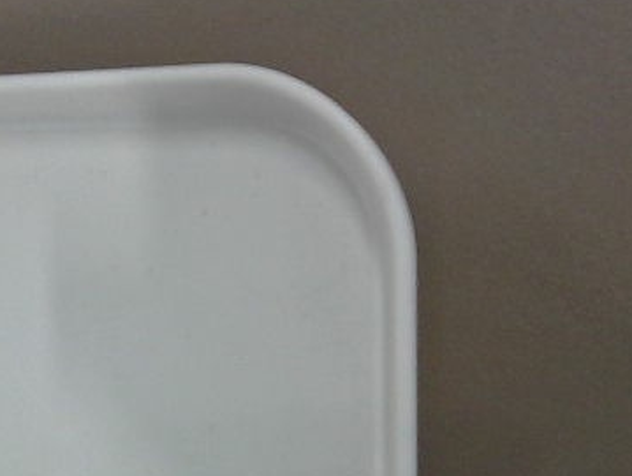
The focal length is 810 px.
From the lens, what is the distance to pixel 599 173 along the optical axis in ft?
0.542

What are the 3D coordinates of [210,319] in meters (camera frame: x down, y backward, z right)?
(0.018, -0.179, -0.023)

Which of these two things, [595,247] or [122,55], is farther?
[122,55]

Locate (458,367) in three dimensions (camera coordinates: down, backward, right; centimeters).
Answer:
(2.8, -17.7, 3.1)

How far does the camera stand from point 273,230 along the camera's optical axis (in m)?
0.176

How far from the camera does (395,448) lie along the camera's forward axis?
0.172 metres

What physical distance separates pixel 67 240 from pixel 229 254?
1.49 inches

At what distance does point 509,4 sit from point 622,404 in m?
0.086

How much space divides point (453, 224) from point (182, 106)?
0.210 ft

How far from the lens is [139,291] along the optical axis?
182 mm

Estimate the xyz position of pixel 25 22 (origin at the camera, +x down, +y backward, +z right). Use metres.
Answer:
(-0.054, -0.203, -0.072)

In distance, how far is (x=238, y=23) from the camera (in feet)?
0.611

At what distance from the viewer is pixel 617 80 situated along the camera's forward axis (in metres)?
0.163

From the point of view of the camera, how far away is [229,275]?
0.178m

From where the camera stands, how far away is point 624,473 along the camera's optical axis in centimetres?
16.9

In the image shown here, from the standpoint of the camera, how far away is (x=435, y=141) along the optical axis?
0.175m

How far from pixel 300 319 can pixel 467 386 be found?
0.129 ft

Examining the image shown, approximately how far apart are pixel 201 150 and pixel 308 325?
45 millimetres

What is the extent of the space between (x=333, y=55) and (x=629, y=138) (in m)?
0.065

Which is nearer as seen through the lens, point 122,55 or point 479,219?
point 479,219
